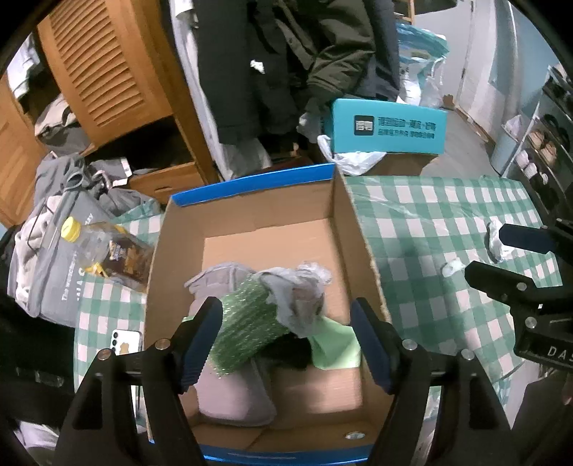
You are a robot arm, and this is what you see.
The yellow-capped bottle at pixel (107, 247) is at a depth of 21.4 cm.
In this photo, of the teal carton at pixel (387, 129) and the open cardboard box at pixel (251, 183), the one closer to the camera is the open cardboard box.
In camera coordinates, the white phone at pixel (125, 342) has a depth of 27.5 cm.
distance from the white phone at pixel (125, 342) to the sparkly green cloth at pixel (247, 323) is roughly 25.7 cm
